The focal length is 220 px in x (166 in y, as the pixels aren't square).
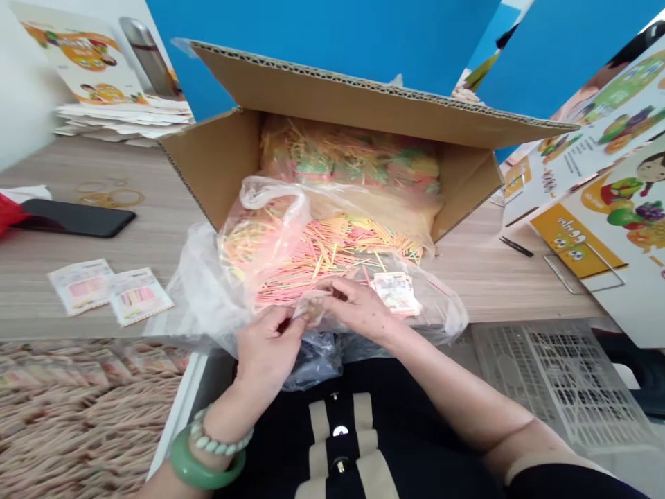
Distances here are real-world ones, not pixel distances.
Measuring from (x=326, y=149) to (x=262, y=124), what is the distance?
11.9 cm

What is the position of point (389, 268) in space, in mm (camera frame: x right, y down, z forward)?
(123, 54, 443)

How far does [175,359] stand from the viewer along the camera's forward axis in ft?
1.491

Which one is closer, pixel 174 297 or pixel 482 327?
pixel 174 297

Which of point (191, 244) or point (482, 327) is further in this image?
point (482, 327)

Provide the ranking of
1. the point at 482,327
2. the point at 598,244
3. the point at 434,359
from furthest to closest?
the point at 482,327 > the point at 598,244 > the point at 434,359

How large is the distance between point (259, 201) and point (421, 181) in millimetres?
376

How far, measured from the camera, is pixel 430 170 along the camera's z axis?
485mm

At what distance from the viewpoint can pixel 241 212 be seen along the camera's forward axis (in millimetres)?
398

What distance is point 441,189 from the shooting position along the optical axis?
0.465m

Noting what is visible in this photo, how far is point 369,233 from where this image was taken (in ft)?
1.519

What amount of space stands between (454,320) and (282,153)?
0.511m

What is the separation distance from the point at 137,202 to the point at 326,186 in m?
0.410

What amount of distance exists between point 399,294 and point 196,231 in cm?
37.8

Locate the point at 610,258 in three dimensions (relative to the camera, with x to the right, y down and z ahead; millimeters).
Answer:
(651, 30, 414)

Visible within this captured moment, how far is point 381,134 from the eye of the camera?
45.0 cm

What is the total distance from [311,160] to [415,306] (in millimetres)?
410

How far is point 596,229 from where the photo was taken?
446 mm

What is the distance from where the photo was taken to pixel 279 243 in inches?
12.54

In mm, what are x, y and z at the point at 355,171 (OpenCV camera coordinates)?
(48, -206, 425)

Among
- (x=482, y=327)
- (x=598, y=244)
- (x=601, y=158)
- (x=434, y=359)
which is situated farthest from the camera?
(x=482, y=327)

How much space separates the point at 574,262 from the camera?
49.5 cm

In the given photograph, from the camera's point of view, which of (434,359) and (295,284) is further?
(295,284)
